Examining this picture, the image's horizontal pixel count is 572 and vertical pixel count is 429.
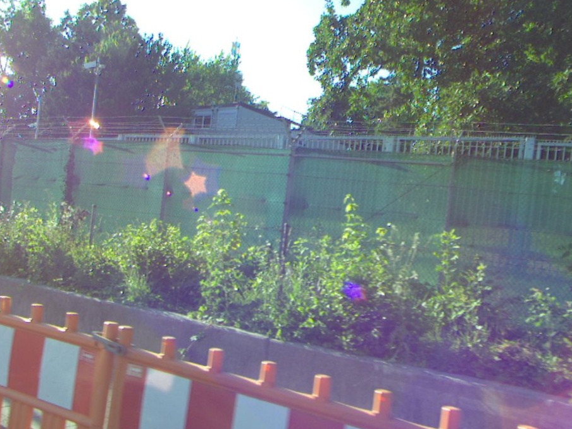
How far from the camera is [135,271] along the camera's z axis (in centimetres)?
637

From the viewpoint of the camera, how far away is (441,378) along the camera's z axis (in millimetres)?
4546

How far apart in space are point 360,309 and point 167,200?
5.88 meters

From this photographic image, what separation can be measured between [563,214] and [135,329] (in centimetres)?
492

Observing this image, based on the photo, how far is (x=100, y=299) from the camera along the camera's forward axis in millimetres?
6640

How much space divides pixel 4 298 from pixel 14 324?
1.15ft

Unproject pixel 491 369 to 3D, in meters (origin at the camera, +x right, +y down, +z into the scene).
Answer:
(1.59, 1.16, 4.90)

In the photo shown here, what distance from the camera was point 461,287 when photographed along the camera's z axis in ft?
23.0

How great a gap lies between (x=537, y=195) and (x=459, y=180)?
941 mm

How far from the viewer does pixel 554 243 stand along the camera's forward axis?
24.1ft

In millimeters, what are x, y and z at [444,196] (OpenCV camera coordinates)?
(1992, -211, 8082)

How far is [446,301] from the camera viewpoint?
22.4 feet

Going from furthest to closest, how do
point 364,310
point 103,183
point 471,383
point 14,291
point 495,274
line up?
point 103,183 > point 495,274 > point 14,291 > point 364,310 > point 471,383

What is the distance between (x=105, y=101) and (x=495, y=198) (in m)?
30.8

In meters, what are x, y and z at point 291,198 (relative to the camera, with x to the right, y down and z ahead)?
(0.07, -0.21, 9.33)

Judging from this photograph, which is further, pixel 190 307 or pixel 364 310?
pixel 190 307

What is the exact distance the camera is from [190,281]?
6.75m

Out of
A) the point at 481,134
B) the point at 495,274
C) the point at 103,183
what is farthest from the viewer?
the point at 481,134

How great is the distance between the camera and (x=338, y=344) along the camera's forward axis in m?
5.17

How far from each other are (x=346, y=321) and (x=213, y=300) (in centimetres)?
142

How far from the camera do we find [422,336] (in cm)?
537

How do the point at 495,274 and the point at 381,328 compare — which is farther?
the point at 495,274

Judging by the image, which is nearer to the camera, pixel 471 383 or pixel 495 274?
pixel 471 383
